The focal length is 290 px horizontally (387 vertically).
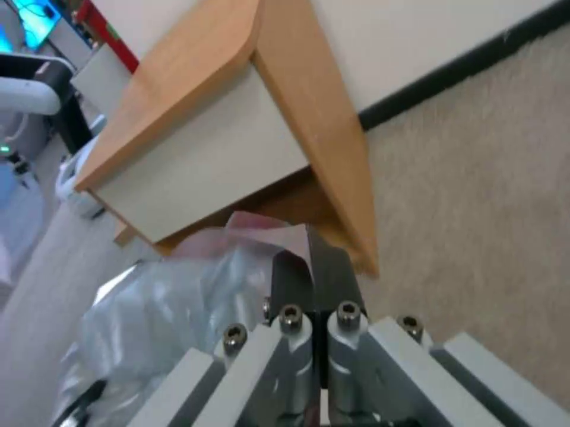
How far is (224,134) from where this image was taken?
1.416 feet

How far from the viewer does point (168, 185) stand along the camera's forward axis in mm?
508

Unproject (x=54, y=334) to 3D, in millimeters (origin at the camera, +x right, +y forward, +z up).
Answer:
(-1080, 1322, -428)

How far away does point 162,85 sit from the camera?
475 mm

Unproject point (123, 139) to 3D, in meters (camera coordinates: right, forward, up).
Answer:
(-0.260, 0.456, 0.088)

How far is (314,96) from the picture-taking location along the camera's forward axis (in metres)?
0.494

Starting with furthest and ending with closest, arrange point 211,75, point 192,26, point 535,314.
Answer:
1. point 192,26
2. point 535,314
3. point 211,75

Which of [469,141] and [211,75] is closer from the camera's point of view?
[211,75]

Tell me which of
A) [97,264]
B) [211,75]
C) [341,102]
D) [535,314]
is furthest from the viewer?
[97,264]

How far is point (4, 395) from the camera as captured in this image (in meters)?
1.324

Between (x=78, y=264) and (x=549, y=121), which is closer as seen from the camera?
(x=549, y=121)

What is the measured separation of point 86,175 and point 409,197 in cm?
64.9

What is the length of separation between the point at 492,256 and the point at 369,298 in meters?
0.231

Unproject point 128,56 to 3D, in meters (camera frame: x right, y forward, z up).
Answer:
(-0.493, 0.892, 0.366)

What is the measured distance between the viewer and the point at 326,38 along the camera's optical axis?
69.7 centimetres

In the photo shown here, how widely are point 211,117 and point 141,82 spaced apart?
0.266 metres

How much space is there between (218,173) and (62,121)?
1720mm

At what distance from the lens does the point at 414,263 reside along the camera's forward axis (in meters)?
0.588

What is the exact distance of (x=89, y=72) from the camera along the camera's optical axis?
1.024 meters

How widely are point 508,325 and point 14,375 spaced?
1946mm

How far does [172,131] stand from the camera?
1.409 ft

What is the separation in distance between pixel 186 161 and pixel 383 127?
1.833ft
